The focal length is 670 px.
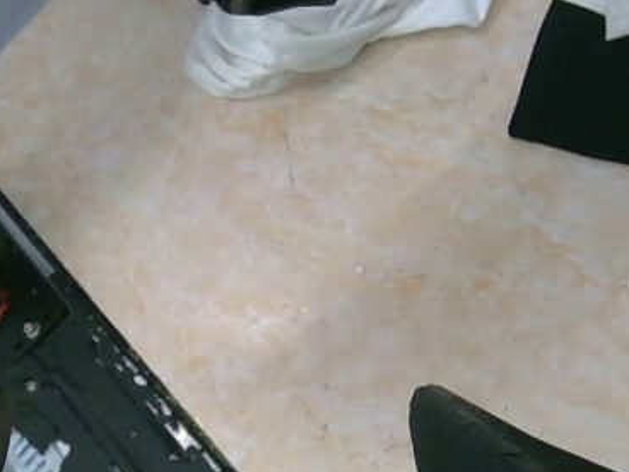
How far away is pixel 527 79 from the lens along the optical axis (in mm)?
524

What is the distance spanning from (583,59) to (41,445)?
0.500 metres

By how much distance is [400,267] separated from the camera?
19.33 inches

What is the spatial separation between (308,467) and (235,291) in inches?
5.86

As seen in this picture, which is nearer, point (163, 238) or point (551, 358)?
point (551, 358)

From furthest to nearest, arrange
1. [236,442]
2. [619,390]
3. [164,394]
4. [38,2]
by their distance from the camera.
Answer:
[38,2] > [164,394] > [236,442] > [619,390]

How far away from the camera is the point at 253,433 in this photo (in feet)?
1.521

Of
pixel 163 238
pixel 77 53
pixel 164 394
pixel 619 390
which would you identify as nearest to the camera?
pixel 619 390

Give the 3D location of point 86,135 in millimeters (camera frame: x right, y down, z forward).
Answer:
(-223, -98, 645)

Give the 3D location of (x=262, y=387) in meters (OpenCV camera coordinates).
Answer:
(-0.038, 0.110, 0.479)

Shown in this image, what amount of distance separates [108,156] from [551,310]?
406 millimetres

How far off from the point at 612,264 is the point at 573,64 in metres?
0.154

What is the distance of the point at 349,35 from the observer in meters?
0.561

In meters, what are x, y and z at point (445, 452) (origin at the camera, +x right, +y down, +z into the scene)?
(0.025, 0.042, 0.129)

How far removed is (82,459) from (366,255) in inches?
10.47

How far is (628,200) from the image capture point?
0.468 metres

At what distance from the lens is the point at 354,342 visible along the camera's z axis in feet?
1.558

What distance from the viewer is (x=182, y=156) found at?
0.597 m

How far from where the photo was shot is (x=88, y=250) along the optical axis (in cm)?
58.2

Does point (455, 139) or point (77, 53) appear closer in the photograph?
point (455, 139)

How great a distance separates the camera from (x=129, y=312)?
0.540m

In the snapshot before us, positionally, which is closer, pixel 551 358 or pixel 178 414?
pixel 551 358

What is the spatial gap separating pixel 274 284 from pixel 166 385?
11.4 centimetres
